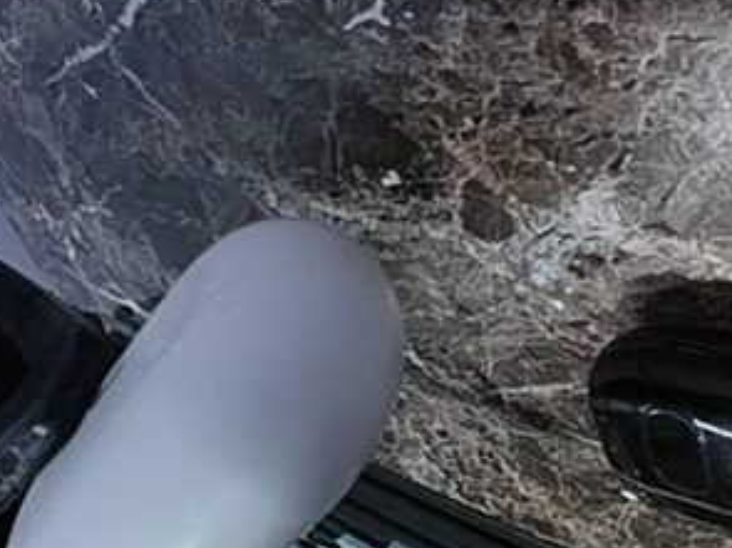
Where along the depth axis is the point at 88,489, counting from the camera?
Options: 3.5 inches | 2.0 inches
3.5 inches
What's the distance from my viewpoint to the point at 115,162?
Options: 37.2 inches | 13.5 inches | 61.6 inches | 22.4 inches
13.5 inches
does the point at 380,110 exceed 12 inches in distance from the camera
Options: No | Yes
No
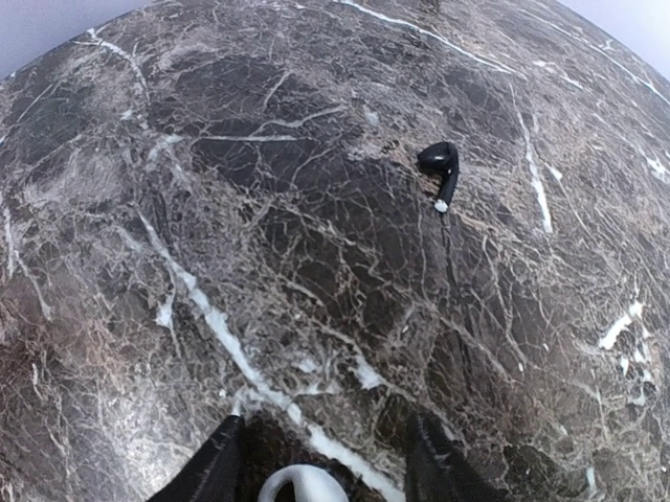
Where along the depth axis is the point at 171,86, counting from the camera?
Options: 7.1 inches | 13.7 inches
7.1 inches
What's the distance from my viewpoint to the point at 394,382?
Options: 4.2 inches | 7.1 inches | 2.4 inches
4.2 inches
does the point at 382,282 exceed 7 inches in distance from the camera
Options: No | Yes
No
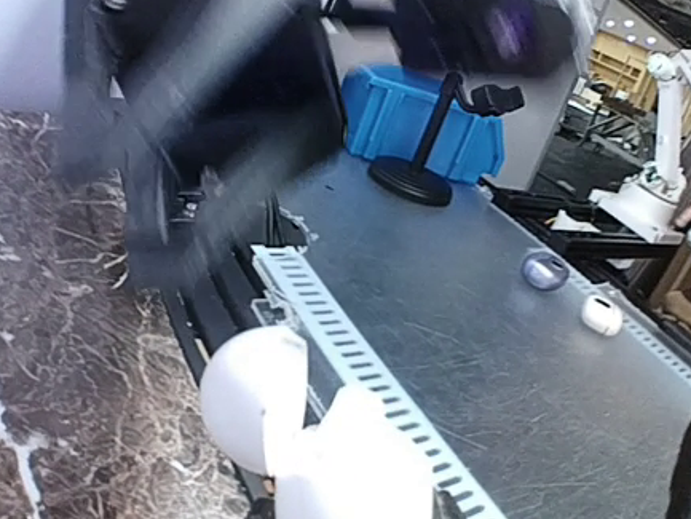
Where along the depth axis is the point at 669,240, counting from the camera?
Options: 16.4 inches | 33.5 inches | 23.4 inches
33.5 inches
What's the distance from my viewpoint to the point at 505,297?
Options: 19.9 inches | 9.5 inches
19.9 inches
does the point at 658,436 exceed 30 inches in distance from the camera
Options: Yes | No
No
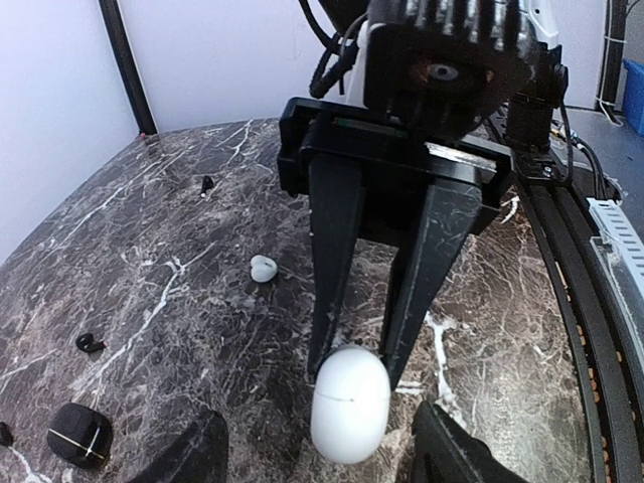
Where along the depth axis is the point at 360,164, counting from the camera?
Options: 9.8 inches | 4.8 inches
4.8 inches
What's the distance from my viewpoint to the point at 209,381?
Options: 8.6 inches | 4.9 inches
8.6 inches
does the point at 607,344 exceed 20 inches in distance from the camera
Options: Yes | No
No
